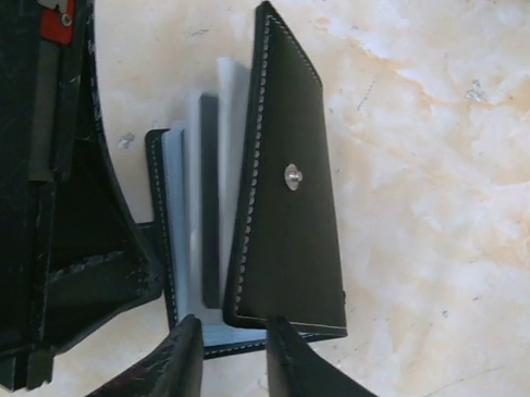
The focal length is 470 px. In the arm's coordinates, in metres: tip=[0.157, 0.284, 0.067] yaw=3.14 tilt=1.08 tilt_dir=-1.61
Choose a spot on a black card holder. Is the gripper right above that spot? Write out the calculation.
Black card holder: pixel (285, 264)
Where the gripper would land: (237, 321)
Offset right in the picture ~ 0.017 m
Offset up in the picture ~ 0.020 m
Picture right, in the arm's axes = (cos(yaw), sin(yaw)) = (cos(3.14), sin(3.14)) = (-1.000, 0.002)
Picture up, in the arm's axes = (-sin(yaw), cos(yaw)) = (-0.002, -1.000)
Move = offset right * picture right + offset up * picture up = 0.017 * (-1.000, 0.002) + 0.020 * (-0.002, -1.000) = (-0.017, -0.020) m
Goal = tip + move = (0.157, 0.284) + (-0.017, -0.020) = (0.140, 0.264) m
Distance to move = sqrt((-0.017)**2 + (-0.020)**2) = 0.026 m
Lined up (within 0.02 m)? 0.026 >= 0.02, so no
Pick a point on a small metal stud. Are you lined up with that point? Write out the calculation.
Small metal stud: pixel (292, 172)
Where the gripper would land: (237, 321)
Offset right in the picture ~ 0.021 m
Offset up in the picture ~ 0.055 m
Picture right, in the arm's axes = (cos(yaw), sin(yaw)) = (cos(3.14), sin(3.14)) = (-1.000, 0.002)
Picture up, in the arm's axes = (-sin(yaw), cos(yaw)) = (-0.002, -1.000)
Move = offset right * picture right + offset up * picture up = 0.021 * (-1.000, 0.002) + 0.055 * (-0.002, -1.000) = (-0.021, -0.055) m
Goal = tip + move = (0.157, 0.284) + (-0.021, -0.055) = (0.136, 0.229) m
Distance to move = sqrt((-0.021)**2 + (-0.055)**2) = 0.059 m
Lined up (within 0.02 m)? 0.059 >= 0.02, so no
